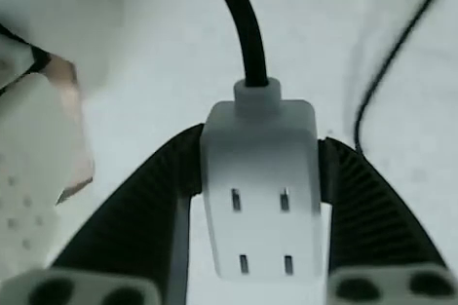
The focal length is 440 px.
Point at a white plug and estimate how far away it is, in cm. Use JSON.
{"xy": [258, 137], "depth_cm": 11.7}
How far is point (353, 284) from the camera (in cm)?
7.6
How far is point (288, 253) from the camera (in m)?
0.125
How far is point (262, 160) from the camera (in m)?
0.118
